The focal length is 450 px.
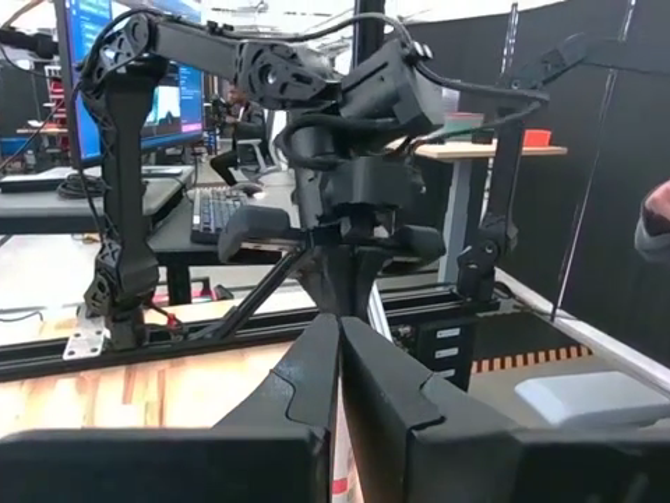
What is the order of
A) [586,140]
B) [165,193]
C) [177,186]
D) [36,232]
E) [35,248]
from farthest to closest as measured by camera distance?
[35,248] → [586,140] → [177,186] → [165,193] → [36,232]

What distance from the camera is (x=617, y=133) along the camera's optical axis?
91.06 inches

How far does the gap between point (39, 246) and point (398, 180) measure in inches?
165.87

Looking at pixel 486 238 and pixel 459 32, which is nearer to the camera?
pixel 486 238

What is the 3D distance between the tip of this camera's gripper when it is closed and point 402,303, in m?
0.72

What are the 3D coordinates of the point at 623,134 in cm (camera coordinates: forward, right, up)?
(229.5, 138.4, 56.2)

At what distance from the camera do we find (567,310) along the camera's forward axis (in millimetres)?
2703

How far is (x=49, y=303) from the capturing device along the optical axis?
268.1cm

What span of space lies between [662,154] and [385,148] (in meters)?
2.31

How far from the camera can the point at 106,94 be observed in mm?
488

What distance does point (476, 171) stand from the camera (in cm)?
244.7

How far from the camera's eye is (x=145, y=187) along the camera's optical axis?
3.539ft

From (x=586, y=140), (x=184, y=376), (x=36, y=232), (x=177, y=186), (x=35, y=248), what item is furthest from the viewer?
(x=35, y=248)

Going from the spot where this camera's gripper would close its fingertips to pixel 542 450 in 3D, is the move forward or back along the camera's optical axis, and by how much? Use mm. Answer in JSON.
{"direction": "back", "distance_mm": 74}

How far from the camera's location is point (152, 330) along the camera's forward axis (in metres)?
0.67

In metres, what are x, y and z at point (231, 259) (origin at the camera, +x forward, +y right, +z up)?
(0.348, -0.082, -0.006)

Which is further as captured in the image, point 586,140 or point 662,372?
point 586,140

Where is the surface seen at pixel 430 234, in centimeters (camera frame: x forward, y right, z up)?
(39.2, 8.0, 1.5)

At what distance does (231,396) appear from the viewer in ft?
1.89

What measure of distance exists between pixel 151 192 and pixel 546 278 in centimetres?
242.6

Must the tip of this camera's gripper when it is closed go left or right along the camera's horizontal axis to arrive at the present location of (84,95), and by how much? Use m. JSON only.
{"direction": "left", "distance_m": 0.282}

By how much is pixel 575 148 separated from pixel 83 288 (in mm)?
3074

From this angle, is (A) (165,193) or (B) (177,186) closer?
(A) (165,193)

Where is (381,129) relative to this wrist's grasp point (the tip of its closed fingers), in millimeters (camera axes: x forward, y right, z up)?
(253, 35, 117)

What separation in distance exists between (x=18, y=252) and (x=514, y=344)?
377.0 cm

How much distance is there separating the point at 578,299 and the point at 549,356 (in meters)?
0.42

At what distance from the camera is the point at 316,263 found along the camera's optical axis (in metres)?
0.35
